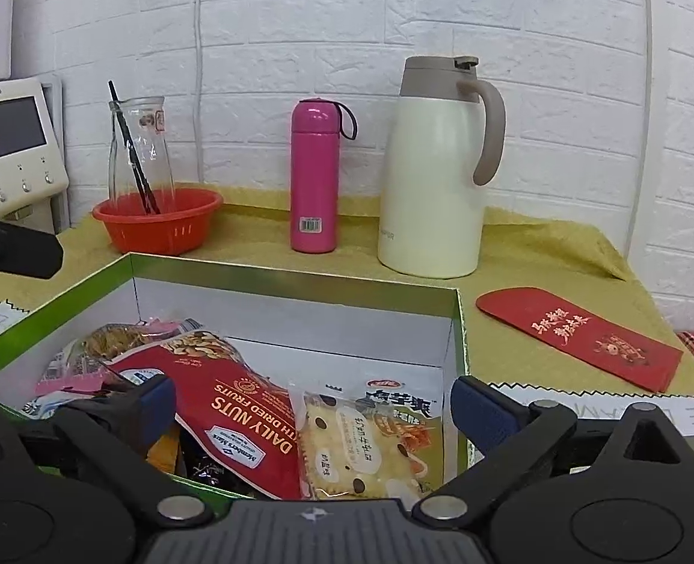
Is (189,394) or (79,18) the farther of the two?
(79,18)

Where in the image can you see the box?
(455,339)

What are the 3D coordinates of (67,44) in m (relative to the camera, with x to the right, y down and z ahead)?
(-0.496, -0.426, 0.608)

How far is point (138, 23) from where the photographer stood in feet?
1.907

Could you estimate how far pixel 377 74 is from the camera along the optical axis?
0.568 meters

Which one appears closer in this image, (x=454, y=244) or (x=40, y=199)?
(x=454, y=244)

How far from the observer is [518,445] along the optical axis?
0.247 ft

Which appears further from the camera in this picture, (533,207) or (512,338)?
(533,207)

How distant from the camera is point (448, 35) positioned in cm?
53.0

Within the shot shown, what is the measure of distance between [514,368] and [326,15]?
50.8cm

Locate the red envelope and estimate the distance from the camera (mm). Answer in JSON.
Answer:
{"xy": [578, 336], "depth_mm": 395}

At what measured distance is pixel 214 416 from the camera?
0.209m

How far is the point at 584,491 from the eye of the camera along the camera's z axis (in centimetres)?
5.6

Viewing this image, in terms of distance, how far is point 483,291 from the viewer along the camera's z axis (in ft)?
1.628

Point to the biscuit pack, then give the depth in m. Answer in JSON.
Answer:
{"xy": [353, 449], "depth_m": 0.208}

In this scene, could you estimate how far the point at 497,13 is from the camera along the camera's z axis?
0.506 meters

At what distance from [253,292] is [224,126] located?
1.271ft

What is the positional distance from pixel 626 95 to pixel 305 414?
60.8 centimetres

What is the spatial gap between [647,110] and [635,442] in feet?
2.077

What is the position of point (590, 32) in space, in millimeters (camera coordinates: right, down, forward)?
(347, -340, 487)
